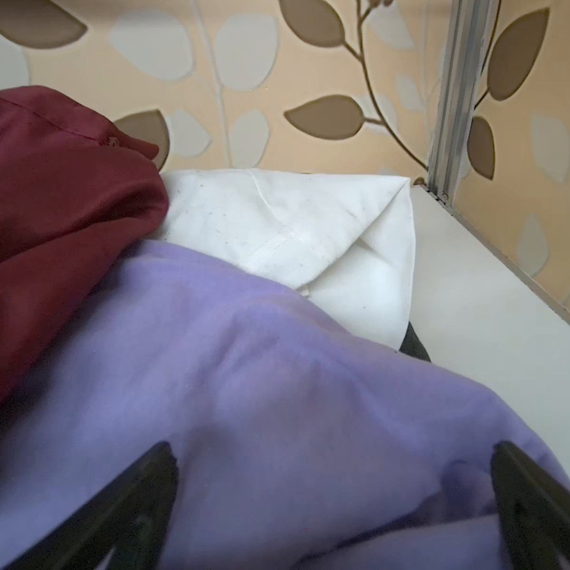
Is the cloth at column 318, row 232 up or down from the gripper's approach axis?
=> up
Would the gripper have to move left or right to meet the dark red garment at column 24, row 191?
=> left
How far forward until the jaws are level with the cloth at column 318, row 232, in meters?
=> roughly 0.105 m
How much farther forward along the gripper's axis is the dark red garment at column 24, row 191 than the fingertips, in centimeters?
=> roughly 8.7 cm
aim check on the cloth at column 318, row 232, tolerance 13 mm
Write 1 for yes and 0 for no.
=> 0
